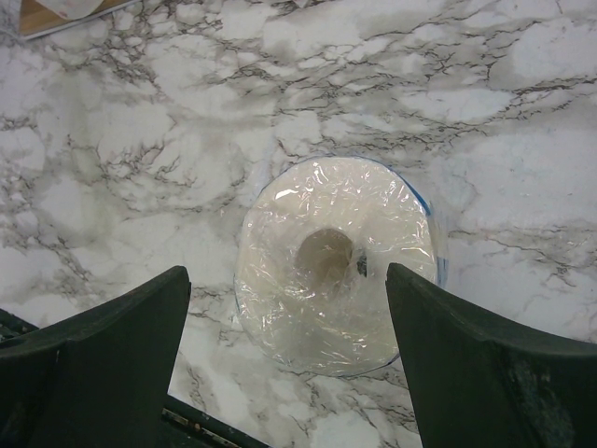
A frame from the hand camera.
how much to nudge the hand left or right for the blue roll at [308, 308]
Roughly is fine.
Answer: Right: 10 mm.
